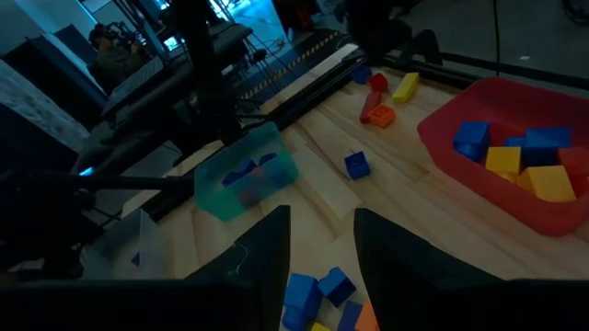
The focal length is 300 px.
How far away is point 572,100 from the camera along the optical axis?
30.6cm

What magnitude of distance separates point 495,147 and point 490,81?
97 millimetres

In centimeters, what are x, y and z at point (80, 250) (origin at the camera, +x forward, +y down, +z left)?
(58.7, 16.6, 43.1)

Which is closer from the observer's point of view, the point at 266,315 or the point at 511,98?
the point at 266,315

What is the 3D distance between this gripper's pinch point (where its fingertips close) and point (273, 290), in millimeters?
41

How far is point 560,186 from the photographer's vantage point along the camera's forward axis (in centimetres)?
28.0

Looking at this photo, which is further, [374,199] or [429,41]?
[429,41]

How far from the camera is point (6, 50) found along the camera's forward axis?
3.571 metres

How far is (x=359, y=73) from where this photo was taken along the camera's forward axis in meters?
0.646

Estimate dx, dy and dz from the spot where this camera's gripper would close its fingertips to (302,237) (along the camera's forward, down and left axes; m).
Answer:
(0.324, 0.084, 0.003)

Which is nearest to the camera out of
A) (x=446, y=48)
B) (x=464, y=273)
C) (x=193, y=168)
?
(x=464, y=273)

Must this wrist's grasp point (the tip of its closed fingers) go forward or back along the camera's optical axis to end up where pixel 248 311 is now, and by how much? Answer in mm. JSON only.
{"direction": "back", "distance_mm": 59}

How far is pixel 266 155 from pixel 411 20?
2.706m

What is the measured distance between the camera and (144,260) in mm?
481

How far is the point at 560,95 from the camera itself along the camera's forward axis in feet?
1.034

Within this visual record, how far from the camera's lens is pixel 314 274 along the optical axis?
1.254 feet

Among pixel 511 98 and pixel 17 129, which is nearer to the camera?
pixel 511 98

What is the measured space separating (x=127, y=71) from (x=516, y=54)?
341.5 centimetres

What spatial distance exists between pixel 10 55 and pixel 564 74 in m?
5.124

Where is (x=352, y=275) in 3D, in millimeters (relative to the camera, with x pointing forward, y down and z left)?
(357, 130, -67)

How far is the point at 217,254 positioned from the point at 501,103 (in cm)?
47.2

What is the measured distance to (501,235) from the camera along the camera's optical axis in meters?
0.309

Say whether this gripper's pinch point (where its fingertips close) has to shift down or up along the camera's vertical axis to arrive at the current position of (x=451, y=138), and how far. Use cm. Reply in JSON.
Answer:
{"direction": "up", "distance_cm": 5.7}

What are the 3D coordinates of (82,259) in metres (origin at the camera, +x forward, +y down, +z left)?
(0.567, 0.178, 0.412)

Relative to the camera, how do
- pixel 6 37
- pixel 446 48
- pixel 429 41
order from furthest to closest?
pixel 6 37
pixel 446 48
pixel 429 41

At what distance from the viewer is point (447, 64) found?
1.956 m

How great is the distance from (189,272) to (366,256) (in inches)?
18.70
